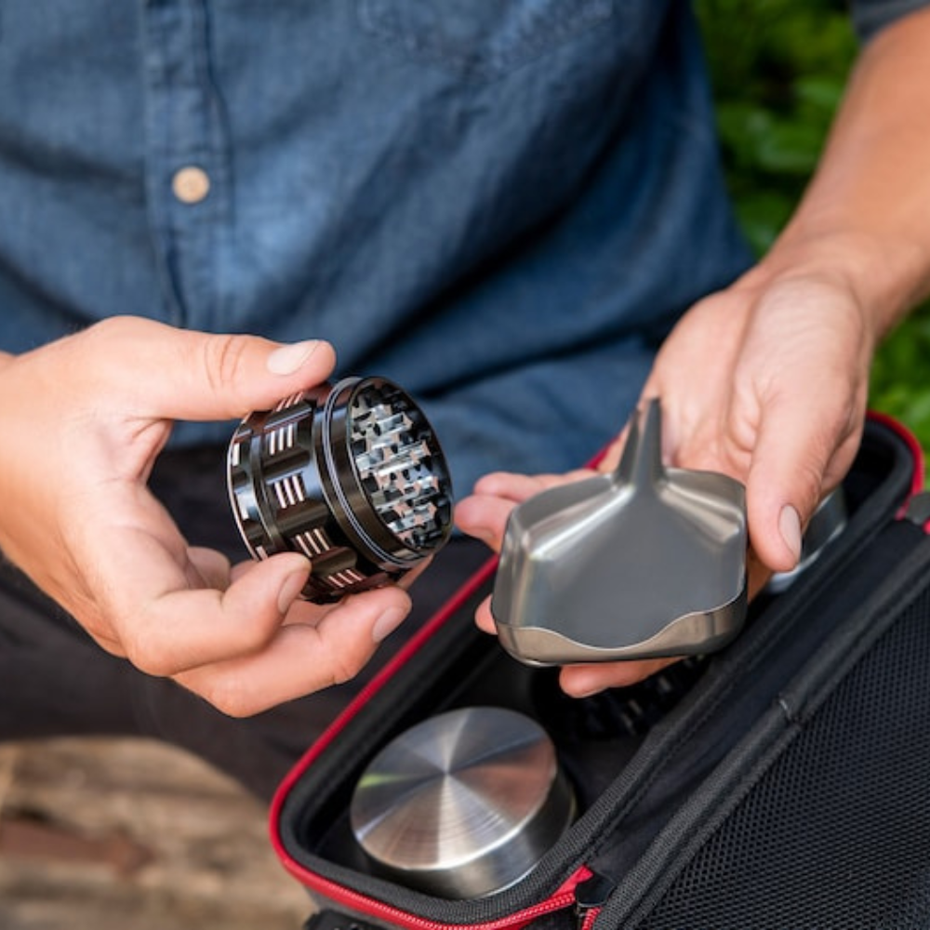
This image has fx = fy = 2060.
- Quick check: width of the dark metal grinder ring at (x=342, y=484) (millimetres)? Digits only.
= 73
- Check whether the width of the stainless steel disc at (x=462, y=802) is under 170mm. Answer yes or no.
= yes
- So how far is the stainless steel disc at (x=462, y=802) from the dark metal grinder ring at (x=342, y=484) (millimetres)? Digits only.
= 116
